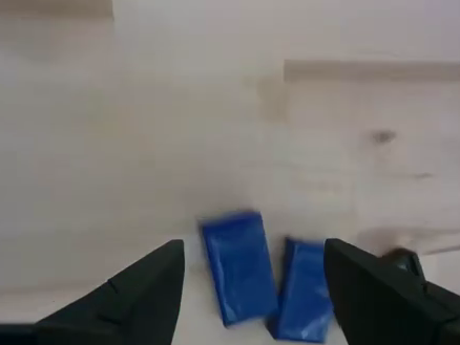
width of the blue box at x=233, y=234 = 33 mm
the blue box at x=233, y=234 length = 61 mm
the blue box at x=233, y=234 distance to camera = 187 mm
